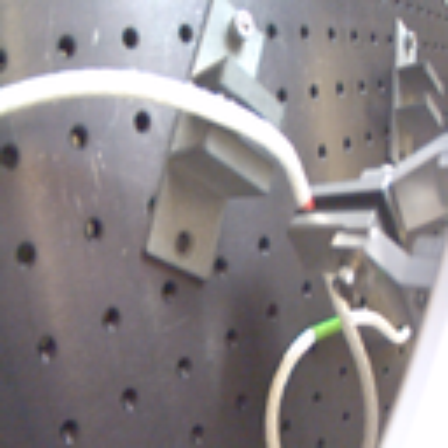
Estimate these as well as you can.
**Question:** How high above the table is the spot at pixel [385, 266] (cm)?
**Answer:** 7.7 cm

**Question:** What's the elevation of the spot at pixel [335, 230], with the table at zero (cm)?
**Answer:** 5.7 cm

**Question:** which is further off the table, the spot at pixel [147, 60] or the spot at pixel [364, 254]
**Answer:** the spot at pixel [364, 254]

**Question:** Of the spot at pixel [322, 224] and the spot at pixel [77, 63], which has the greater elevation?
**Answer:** the spot at pixel [322, 224]

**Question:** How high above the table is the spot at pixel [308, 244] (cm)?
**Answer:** 4.2 cm

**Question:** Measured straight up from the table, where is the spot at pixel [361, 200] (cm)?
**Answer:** 6.0 cm

